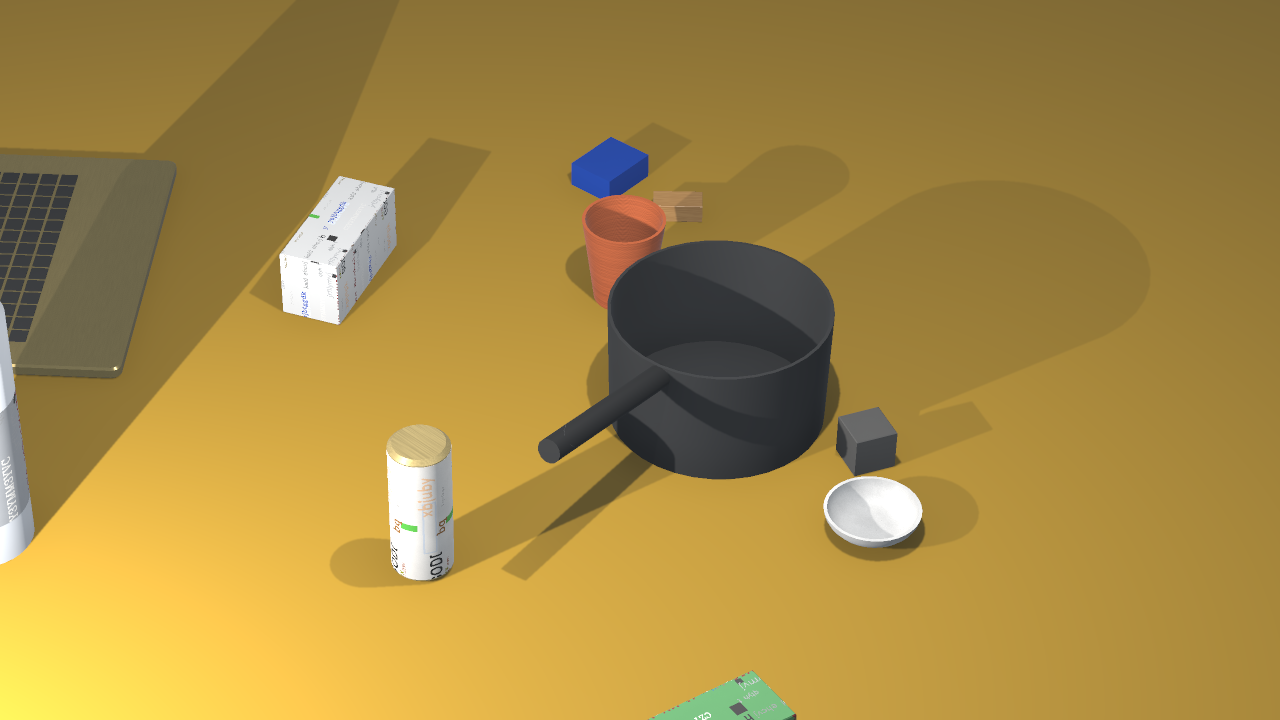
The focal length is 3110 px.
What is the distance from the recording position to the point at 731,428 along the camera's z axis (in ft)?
8.83

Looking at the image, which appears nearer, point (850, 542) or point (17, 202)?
point (850, 542)

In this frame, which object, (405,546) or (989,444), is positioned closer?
(405,546)

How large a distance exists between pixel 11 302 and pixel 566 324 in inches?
20.26

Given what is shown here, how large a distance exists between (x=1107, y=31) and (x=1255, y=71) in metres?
0.16

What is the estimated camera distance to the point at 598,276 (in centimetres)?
289.1

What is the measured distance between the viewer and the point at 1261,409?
281.7 cm

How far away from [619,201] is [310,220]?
28.9 centimetres

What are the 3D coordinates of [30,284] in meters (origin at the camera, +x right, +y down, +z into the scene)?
(-0.569, -0.071, 2.908)

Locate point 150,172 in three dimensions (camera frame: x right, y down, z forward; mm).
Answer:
(-480, -184, 3054)

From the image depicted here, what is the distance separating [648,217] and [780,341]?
178 mm

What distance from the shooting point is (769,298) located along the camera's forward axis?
9.282 feet

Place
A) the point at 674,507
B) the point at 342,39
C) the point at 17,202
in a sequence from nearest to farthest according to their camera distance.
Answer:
the point at 674,507 < the point at 17,202 < the point at 342,39

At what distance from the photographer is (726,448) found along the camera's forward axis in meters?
2.71

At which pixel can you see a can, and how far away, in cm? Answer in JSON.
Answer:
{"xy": [420, 502], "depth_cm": 255.8}

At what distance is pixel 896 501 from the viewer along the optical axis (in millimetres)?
2694

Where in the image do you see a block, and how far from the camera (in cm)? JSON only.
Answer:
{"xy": [610, 169], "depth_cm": 304.9}

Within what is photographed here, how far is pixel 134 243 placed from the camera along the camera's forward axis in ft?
9.72

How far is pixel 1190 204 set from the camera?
306.5 centimetres
